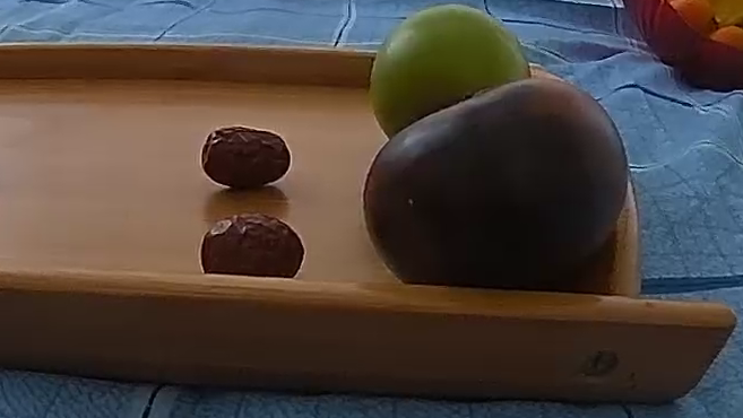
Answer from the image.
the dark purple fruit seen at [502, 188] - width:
62mm
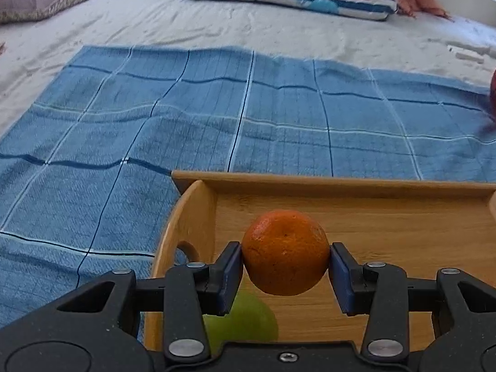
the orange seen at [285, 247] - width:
35mm
